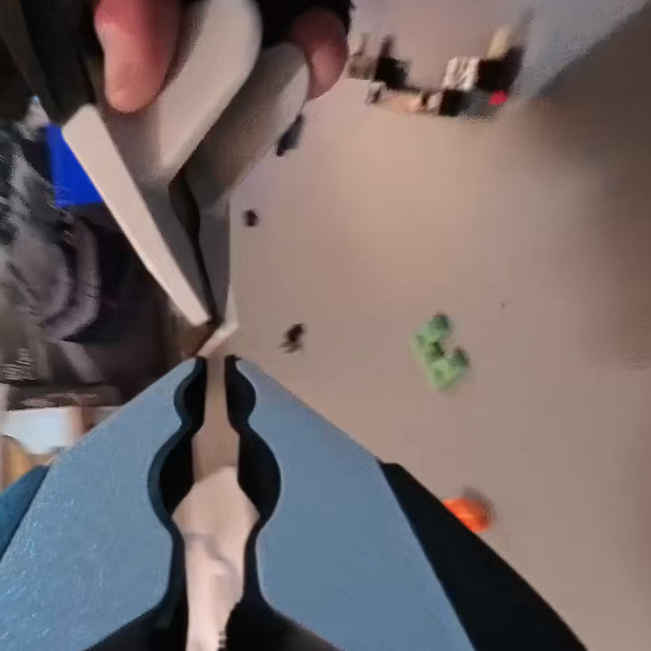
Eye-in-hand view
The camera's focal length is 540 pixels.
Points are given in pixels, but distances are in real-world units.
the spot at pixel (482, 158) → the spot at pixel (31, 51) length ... 14.1 cm
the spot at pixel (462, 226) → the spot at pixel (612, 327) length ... 6.5 cm
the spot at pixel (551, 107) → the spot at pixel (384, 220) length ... 7.8 cm
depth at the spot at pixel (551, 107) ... 18.3 cm
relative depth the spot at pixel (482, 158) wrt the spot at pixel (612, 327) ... 3.9 cm
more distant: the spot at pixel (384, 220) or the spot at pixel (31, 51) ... the spot at pixel (384, 220)
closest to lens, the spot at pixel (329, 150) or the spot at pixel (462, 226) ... the spot at pixel (462, 226)
